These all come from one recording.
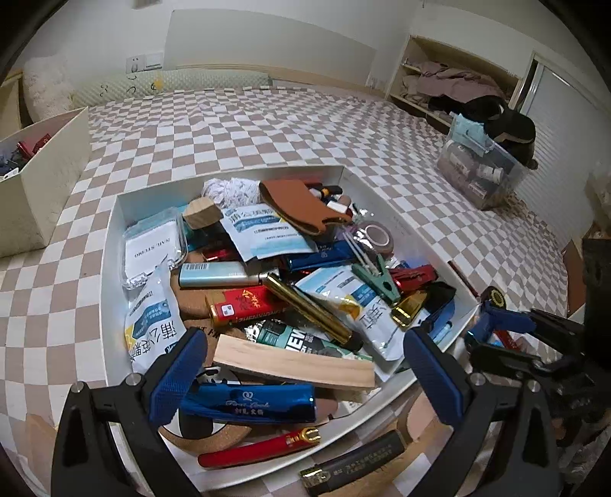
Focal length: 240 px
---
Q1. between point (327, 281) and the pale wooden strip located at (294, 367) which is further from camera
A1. It's point (327, 281).

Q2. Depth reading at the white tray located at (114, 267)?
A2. Estimated at 15.7 centimeters.

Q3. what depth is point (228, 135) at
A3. Roughly 41.7 centimeters from the viewpoint.

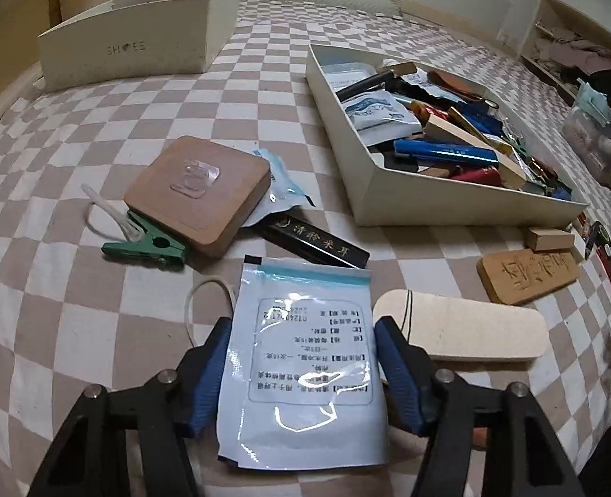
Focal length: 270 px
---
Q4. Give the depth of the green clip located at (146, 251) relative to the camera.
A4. 12.2 centimeters.

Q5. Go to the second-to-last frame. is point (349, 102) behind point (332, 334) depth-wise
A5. Yes

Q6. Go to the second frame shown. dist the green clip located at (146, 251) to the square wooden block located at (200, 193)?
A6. I'd say 4.2 centimeters.

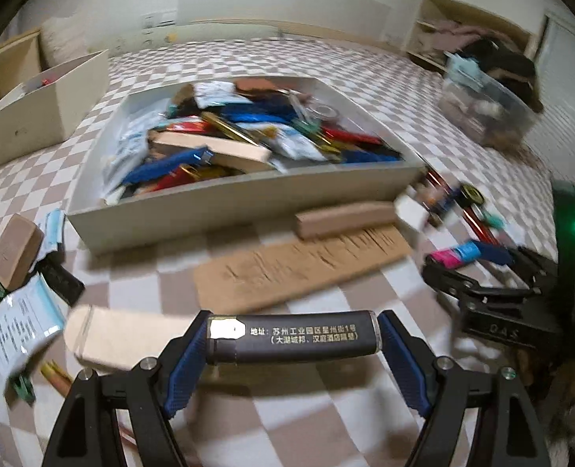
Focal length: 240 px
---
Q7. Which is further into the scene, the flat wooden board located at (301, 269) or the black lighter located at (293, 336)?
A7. The flat wooden board is deeper.

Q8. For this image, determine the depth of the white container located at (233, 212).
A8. 17.3 centimeters.

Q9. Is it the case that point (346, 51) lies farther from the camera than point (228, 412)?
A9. Yes

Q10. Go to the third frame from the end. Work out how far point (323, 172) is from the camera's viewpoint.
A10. Looks like 31.6 centimeters.

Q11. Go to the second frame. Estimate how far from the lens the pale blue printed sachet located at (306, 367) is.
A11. It's 9.7 centimeters away.

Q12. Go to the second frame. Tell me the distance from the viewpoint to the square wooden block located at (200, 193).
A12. It's roughly 13.7 centimeters from the lens.

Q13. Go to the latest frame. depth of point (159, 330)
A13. I'd say 11.1 centimeters.

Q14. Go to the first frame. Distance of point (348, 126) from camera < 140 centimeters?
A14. Yes

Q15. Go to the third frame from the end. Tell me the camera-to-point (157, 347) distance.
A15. About 12.0 centimeters from the camera.

